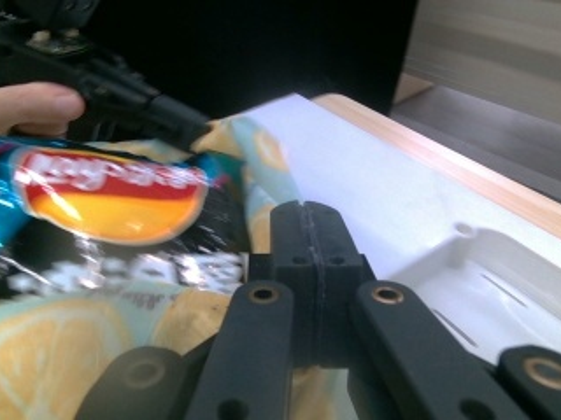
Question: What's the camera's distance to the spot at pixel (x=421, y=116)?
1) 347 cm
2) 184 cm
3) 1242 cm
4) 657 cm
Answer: 2

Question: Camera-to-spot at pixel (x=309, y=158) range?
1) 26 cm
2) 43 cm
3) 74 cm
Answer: 2

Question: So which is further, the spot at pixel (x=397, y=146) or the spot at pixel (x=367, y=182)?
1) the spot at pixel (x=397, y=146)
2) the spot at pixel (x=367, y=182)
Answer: 1

